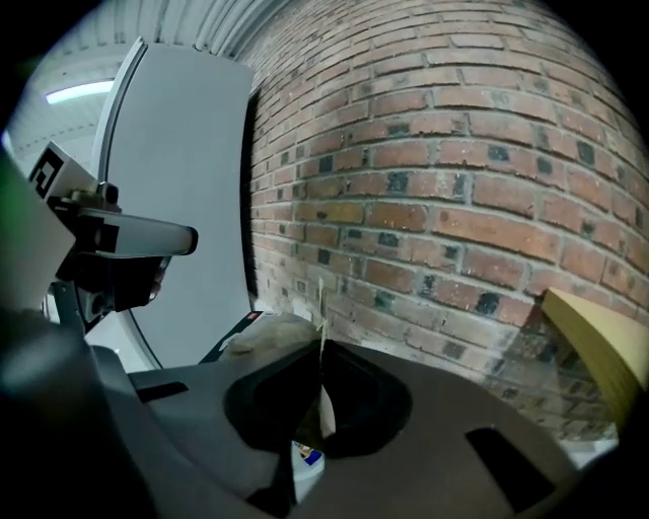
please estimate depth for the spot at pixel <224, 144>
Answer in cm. 43.6 centimetres
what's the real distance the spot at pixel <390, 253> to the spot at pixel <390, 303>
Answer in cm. 10.7 centimetres
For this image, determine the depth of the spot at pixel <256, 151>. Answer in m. 0.541 metres
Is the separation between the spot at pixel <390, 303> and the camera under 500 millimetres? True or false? true
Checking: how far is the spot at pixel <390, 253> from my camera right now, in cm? 28.8 centimetres
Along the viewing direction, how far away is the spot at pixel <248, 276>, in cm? 80.9 centimetres
